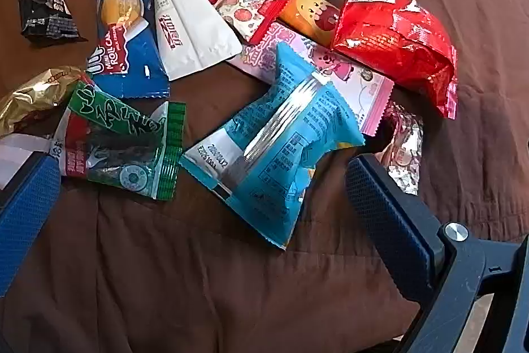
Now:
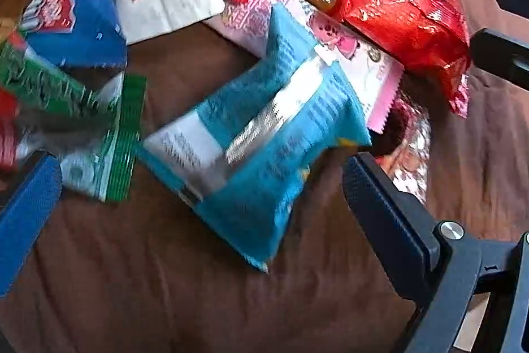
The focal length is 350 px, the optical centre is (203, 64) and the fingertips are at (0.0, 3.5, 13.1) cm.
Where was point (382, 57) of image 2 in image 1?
[374, 77]
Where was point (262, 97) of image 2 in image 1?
[269, 111]
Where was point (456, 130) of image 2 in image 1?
[449, 132]
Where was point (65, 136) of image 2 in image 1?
[124, 151]
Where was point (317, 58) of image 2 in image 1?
[313, 80]
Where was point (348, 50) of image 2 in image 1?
[344, 73]
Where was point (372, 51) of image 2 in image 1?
[365, 72]
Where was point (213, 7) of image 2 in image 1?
[233, 49]
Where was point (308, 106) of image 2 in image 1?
[304, 114]
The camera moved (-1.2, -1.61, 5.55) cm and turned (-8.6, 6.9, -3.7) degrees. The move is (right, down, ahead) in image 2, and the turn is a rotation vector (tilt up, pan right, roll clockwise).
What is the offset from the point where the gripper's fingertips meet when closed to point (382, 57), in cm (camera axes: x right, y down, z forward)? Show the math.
Match in image 1: (374, 77)
Lens distortion: large, but it has little effect on this depth
Without the rotation = (374, 77) rotated by (8.6, -6.9, 3.7) degrees = (325, 34)
Parallax in x = 325 - 382 = -57 px
Pixels from centre = 325 - 203 = 122 px
Depth = (focal length * move right - pixels from centre * move ahead) / parallax = (350 * (-1.2) - 122 * 5.55) / (-57) = (-420 - 677.1) / (-57) = -1097.1 / (-57) = 19.2 cm
Right of the camera ~ 10.8 cm
Down from the camera ~ -0.4 cm
Offset = (right, down, depth) - fingertips = (10.8, -0.4, 19.2) - (0.0, 3.5, 13.1) = (10.8, -3.9, 6.1) cm
Between the fingers? no
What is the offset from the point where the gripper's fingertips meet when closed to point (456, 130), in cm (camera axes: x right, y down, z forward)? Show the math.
Match in image 1: (449, 132)
Lens distortion: large, but it has little effect on this depth
Without the rotation = (449, 132) rotated by (8.6, -6.9, 3.7) degrees = (384, 89)
Parallax in x = 384 - 456 = -72 px
Pixels from centre = 384 - 203 = 181 px
Depth = (focal length * move right - pixels from centre * move ahead) / parallax = (350 * (-1.2) - 181 * 5.55) / (-72) = (-420 - 1004.55) / (-72) = -1424.55 / (-72) = 19.8 cm
Right of the camera ~ 18.0 cm
Down from the camera ~ 4.7 cm
Offset = (right, down, depth) - fingertips = (18.0, 4.7, 19.8) - (0.0, 3.5, 13.1) = (18.0, 1.2, 6.7) cm
Between the fingers? no
